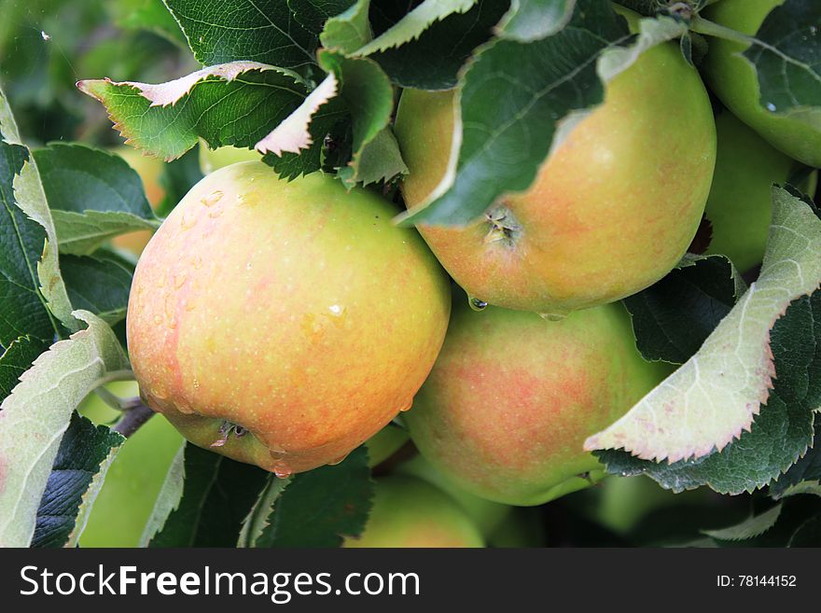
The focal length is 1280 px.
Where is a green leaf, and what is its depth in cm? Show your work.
Position in the image: (201, 106)
Edges: (109, 114), (307, 93)
Span in the image = sqrt((307 - 109)^2 + (114 - 93)^2) = 199 px
True span: about 4.8 cm
Depth = focal length * true span / span in the image = 1280 * 4.8 / 199 = 30.9 cm
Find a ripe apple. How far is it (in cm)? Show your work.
Position in the image: (284, 318)
Edges: (127, 324), (449, 313)
Span in the image = sqrt((449 - 127)^2 + (324 - 313)^2) = 322 px
True span: about 7.7 cm
Depth = focal length * true span / span in the image = 1280 * 7.7 / 322 = 30.6 cm
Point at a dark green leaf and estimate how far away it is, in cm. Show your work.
Position in the image: (72, 479)
Edges: (43, 546), (94, 425)
Span in the image = sqrt((94 - 43)^2 + (546 - 425)^2) = 131 px
True span: about 3.3 cm
Depth = focal length * true span / span in the image = 1280 * 3.3 / 131 = 32.2 cm
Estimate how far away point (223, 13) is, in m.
0.315
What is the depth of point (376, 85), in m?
0.283
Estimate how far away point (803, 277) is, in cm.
30.1
